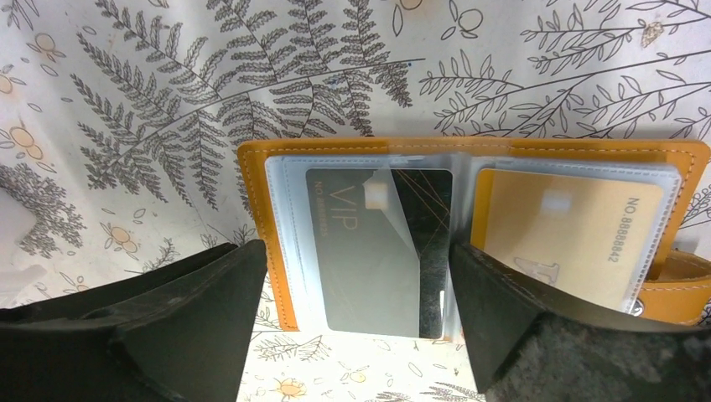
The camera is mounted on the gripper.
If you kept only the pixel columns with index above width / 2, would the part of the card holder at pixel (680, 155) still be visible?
yes
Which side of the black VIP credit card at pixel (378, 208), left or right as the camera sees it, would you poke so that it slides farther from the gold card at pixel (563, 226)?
right
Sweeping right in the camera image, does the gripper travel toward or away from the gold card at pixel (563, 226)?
toward
